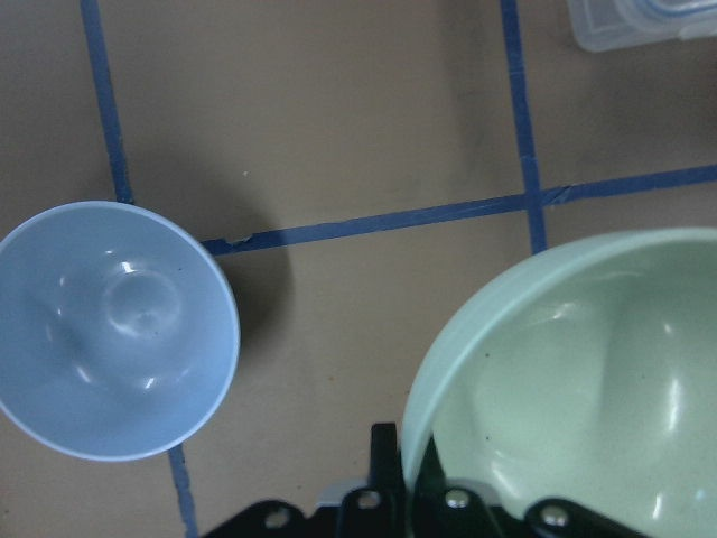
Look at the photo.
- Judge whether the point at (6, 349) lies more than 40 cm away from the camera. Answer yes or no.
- No
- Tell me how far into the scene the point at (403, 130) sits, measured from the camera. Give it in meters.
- 0.32 m
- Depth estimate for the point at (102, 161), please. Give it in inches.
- 12 in
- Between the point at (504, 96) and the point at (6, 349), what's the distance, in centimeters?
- 32 cm
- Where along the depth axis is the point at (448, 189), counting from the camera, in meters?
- 0.32 m
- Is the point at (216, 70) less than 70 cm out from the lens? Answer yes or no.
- Yes
